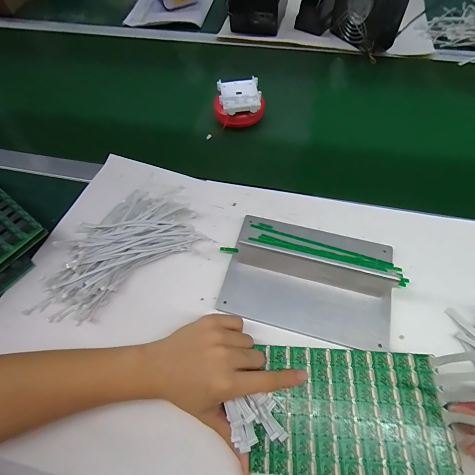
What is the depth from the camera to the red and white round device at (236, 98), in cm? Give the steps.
Opposite edges: (239, 80), (239, 128)
Actual span parallel to the image plane ≈ 8.3 cm
Span in the image = 128 − 80 = 48 px
Focal length ≈ 280 px
Depth = focal length × actual span ÷ span in the image = 280 × 8.3 ÷ 48 = 48.4 cm
